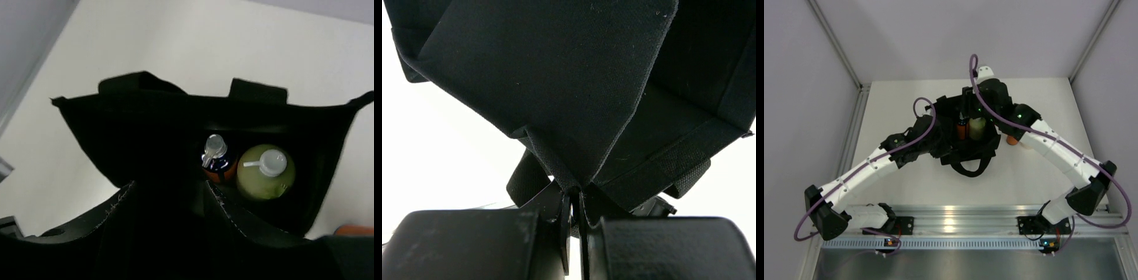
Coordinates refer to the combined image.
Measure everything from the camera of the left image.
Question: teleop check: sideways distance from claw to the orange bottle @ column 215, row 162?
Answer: Right: 5.6 centimeters.

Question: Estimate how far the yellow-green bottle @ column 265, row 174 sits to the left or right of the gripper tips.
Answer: Right: 11.1 centimeters.

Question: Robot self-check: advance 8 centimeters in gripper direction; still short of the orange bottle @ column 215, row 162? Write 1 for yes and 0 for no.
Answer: 1

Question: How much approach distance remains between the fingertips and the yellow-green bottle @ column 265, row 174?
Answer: About 8.3 centimeters.

